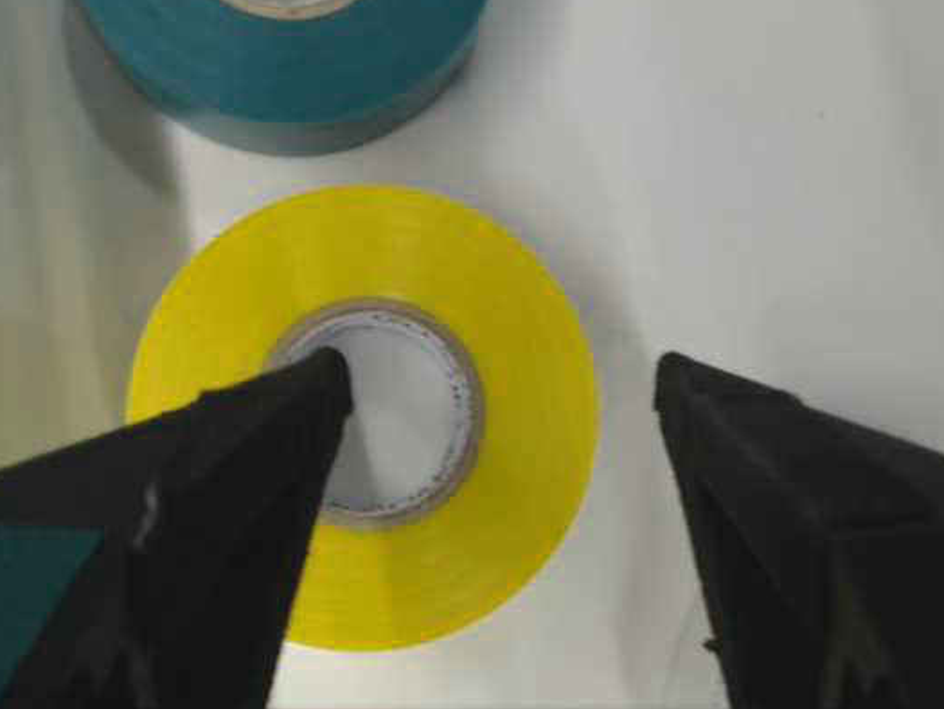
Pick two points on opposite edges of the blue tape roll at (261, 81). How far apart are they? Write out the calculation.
True span: about 6.3 cm
Opposite edges: (92, 23), (477, 23)
Apparent span = 477 - 92 = 385 px
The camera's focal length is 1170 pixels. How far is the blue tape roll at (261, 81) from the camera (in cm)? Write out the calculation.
Distance from the camera = focal length * true span / apparent span = 1170 * 6.3 / 385 = 19.1 cm
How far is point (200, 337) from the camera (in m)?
0.185
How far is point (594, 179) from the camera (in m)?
0.220
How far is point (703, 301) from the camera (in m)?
0.221
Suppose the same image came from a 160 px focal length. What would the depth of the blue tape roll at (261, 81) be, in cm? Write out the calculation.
Distance from the camera = focal length * true span / apparent span = 160 * 6.3 / 385 = 2.6 cm
